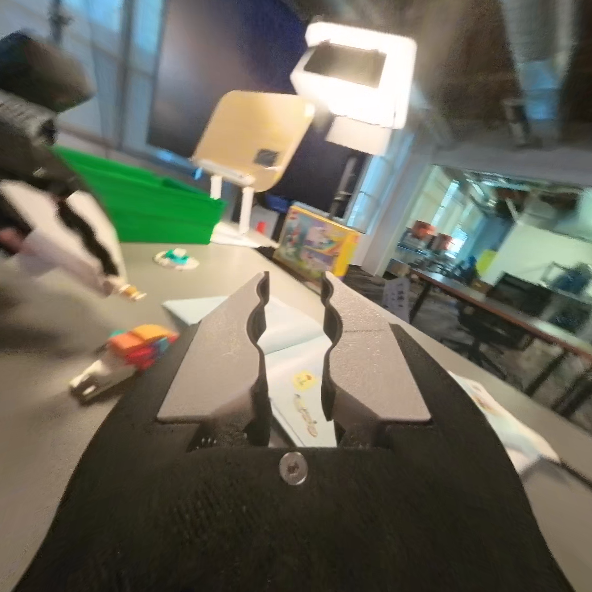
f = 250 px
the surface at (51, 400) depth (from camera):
151 millimeters
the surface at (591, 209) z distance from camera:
4387 millimeters
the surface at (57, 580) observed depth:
40 millimeters
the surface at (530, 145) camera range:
3750 millimeters
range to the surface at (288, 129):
577 millimeters
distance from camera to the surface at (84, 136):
2182 millimeters
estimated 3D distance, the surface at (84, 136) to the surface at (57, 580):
3161 millimeters
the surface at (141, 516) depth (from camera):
44 millimeters
